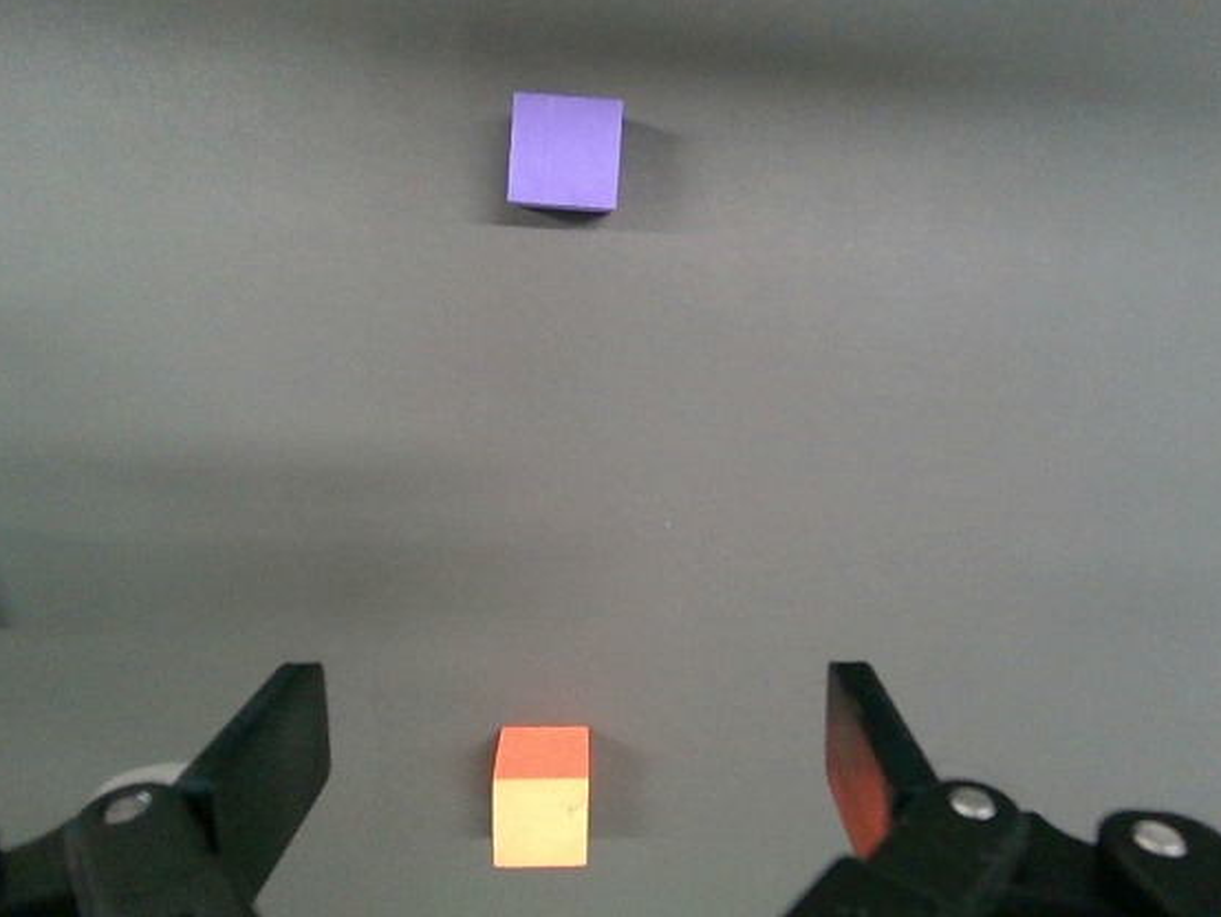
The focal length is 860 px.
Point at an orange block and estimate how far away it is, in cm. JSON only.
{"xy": [545, 761], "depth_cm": 55.8}
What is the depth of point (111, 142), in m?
0.522
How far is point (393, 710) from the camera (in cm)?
58.9
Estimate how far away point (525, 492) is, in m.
0.569
